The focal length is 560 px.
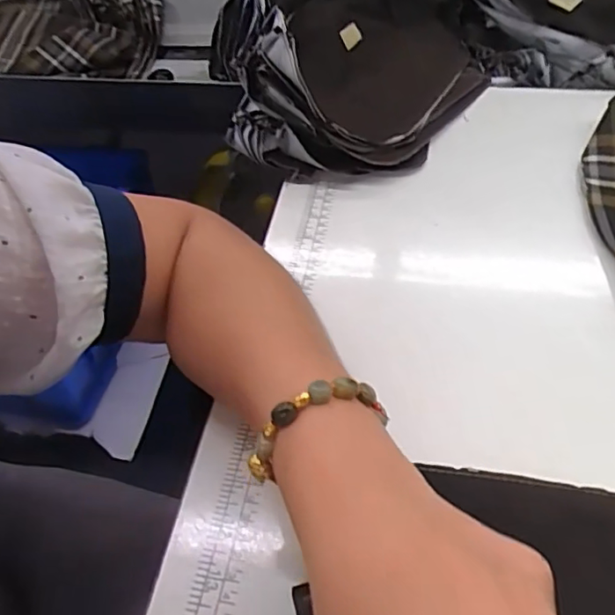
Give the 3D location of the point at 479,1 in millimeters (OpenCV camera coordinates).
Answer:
(202, -361, 660)

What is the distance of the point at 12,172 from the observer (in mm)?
275

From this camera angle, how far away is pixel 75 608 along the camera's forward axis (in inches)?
14.16

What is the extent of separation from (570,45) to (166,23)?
51.3cm

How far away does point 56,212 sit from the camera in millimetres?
276

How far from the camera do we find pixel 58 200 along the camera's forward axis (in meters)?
0.280

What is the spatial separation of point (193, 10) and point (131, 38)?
0.190m

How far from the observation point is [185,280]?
0.317m

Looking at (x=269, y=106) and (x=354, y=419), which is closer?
(x=354, y=419)

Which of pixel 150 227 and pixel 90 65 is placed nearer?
pixel 150 227

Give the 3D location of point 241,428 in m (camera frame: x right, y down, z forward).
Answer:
(-0.039, 0.071, 0.334)

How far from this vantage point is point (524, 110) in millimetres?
532

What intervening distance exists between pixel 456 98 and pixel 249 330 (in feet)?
1.216

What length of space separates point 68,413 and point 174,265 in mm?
477

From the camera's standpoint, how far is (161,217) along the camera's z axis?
0.333 meters

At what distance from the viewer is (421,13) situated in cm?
61.0

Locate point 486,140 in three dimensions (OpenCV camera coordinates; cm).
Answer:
(16.1, -15.0, 50.6)

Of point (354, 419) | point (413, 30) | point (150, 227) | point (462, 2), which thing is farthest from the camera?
point (462, 2)

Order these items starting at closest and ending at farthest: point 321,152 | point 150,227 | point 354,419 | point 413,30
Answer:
point 354,419 → point 150,227 → point 321,152 → point 413,30

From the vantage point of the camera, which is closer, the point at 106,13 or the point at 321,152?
the point at 321,152

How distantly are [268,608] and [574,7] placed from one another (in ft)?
2.120

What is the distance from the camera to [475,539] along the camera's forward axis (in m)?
0.216

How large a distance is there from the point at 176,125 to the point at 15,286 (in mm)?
550
